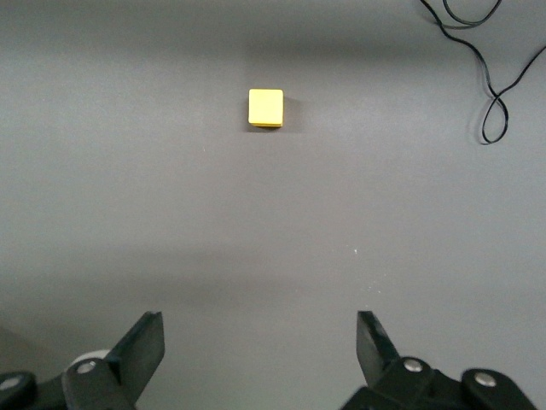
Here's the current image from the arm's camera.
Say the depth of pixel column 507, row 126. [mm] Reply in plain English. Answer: Depth: 523mm.
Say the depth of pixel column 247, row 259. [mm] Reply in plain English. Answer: Depth: 576mm.
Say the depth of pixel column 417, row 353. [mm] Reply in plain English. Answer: Depth: 587mm.
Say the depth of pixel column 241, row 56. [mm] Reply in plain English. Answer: Depth: 528mm.
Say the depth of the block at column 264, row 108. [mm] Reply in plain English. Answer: Depth: 491mm.
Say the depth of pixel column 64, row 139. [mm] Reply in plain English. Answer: Depth: 562mm.
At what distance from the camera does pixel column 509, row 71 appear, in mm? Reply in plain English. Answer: Close to 512mm.
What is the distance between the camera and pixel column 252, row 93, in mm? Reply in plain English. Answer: Around 488mm.
